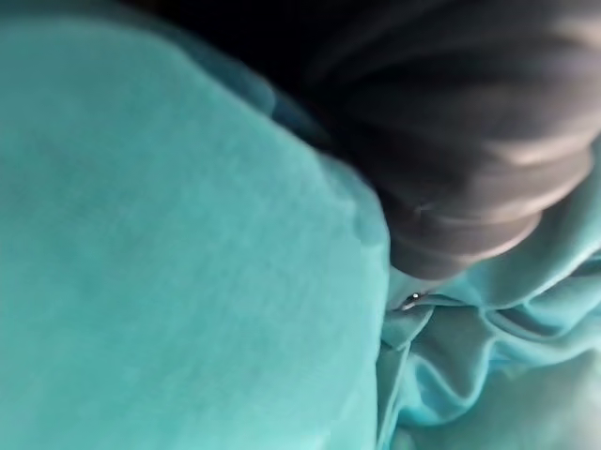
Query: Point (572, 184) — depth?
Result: 6.4 centimeters
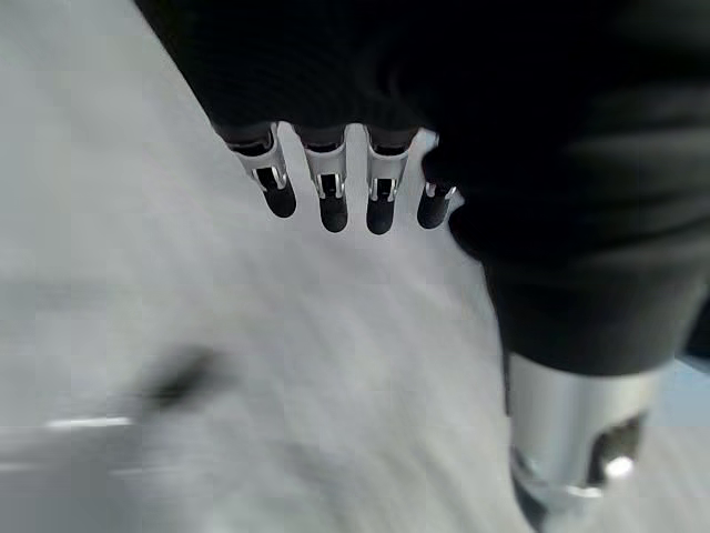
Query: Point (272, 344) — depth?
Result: 48.8 centimeters
